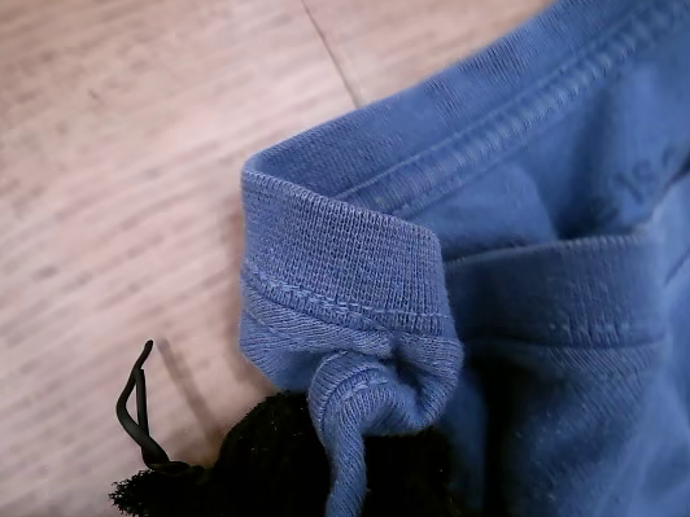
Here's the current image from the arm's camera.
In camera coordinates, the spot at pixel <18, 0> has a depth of four inches.
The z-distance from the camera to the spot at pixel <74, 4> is four inches.
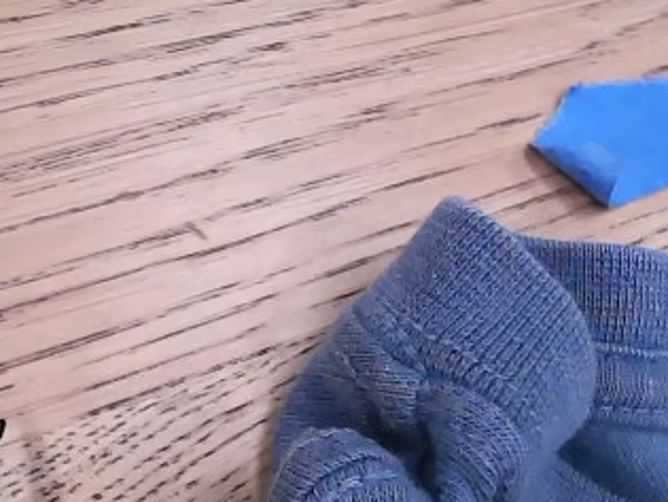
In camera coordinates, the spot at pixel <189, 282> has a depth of three inches.
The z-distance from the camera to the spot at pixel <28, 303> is three inches.
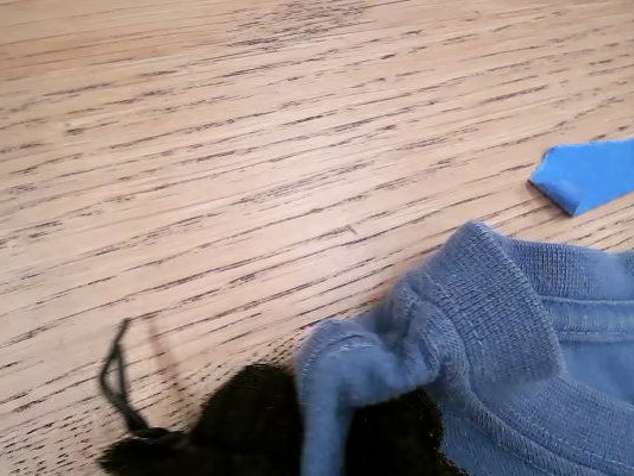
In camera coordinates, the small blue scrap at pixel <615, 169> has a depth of four inches.
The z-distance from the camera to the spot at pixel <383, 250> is four inches.
